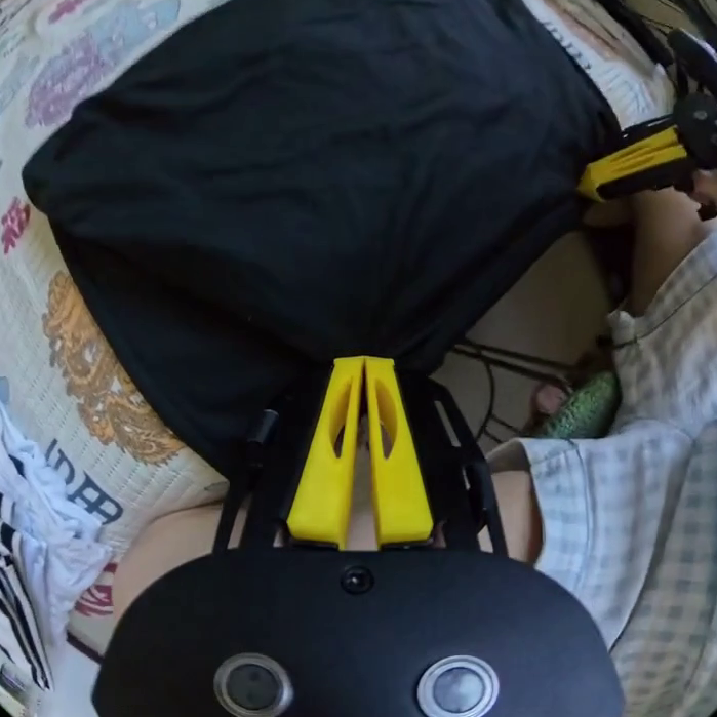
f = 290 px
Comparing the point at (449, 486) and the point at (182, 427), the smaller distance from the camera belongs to the point at (449, 486).
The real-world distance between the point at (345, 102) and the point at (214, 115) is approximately 0.09 m.
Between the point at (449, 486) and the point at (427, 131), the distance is 0.20 m.
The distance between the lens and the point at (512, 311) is 0.81 m.
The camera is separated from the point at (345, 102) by 0.14 m.
